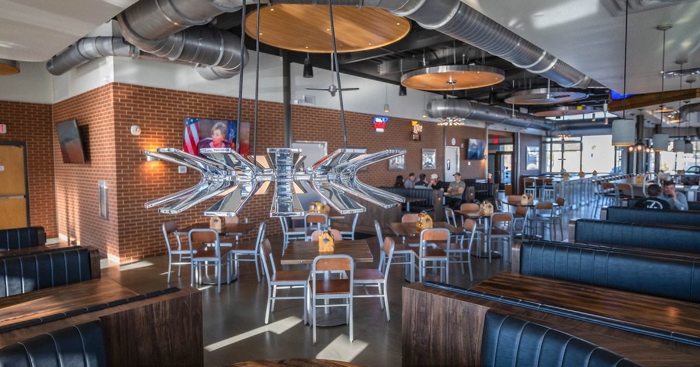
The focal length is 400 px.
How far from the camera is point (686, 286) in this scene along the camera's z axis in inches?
117

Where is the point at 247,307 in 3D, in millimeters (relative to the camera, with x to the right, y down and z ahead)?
(-1100, 1338, 4344)

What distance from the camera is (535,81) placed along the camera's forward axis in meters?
11.9

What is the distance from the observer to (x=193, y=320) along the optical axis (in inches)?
97.1

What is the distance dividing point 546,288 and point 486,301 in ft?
2.94

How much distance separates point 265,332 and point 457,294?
203cm

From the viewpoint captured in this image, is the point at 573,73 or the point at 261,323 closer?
the point at 261,323

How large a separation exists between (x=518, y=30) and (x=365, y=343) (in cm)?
348

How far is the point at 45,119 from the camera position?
7914mm

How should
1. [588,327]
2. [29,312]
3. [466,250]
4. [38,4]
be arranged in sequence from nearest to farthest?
1. [588,327]
2. [29,312]
3. [38,4]
4. [466,250]

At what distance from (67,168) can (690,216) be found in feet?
33.2

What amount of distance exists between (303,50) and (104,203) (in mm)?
4147

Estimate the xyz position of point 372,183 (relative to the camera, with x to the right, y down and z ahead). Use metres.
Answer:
(0.59, 0.01, 10.65)

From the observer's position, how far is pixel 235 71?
6.37 metres

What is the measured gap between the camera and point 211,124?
23.3ft

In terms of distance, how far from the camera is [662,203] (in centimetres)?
589

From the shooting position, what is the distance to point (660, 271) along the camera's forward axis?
309 centimetres

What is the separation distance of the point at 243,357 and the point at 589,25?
446 cm

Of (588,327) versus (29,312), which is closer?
(588,327)

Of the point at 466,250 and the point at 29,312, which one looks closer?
the point at 29,312

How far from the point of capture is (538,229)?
29.6ft

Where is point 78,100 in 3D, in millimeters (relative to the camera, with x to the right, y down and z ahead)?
(-4752, -1455, 7074)

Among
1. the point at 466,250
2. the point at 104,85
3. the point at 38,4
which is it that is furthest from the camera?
the point at 104,85
